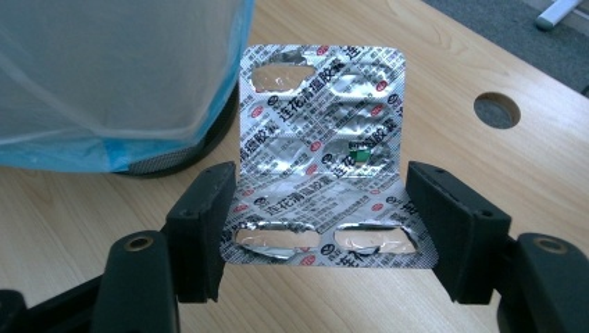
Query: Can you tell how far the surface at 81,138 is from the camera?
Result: About 200 mm from the camera.
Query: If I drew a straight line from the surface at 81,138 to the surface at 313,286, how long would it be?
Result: Just about 212 mm.
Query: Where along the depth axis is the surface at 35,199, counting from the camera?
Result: About 307 mm from the camera.
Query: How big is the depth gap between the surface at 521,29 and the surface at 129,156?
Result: Roughly 967 mm.
